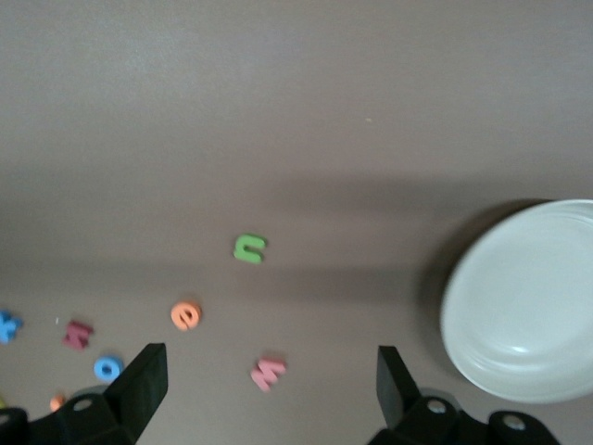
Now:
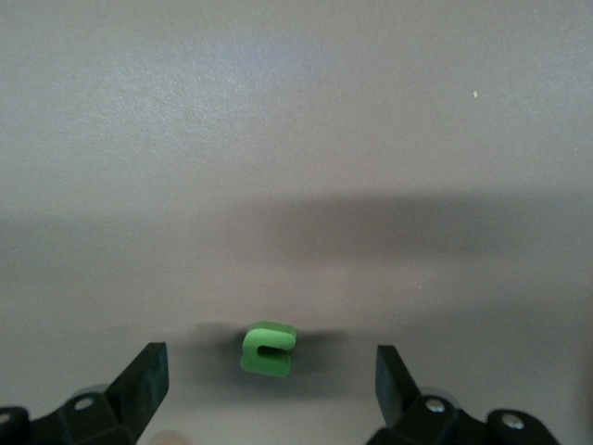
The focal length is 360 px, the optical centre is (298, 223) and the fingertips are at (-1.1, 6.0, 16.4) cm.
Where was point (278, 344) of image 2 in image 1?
[256, 245]
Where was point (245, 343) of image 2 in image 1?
[236, 243]
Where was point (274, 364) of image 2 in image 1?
[252, 256]
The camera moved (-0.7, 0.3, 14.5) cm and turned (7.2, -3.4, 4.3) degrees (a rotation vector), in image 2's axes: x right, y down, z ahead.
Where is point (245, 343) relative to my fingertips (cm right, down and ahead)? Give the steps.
In image 1: (236, 243)
Lens distortion: small
Corrected for the turn = (236, 243) rotated by (-7.2, 3.4, -4.3) degrees = (260, 292)
Disparity in y = 292 - 343 = -51 px
Pixels from centre = 292 - 223 = 69 px
Depth = (focal length * move down - pixels from centre * move ahead) / disparity = (360 * 0.3 - 69 * 14.5) / (-51) = (108 - 1000.5) / (-51) = -892.5 / (-51) = 17.5 cm
Right of the camera = (x - centre x) * depth / focal length = (245 - 298) * 17.5 / 360 = -2.6 cm
Down from the camera = (y - centre y) * depth / focal length = (343 - 223) * 17.5 / 360 = 5.8 cm
From the fingertips = (right, down, depth) - fingertips = (-2.6, 5.8, 17.5) - (-1.1, 6.0, 16.4) = (-1.5, -0.2, 1.1) cm
If I closed now, would that point be between the fingertips? maybe
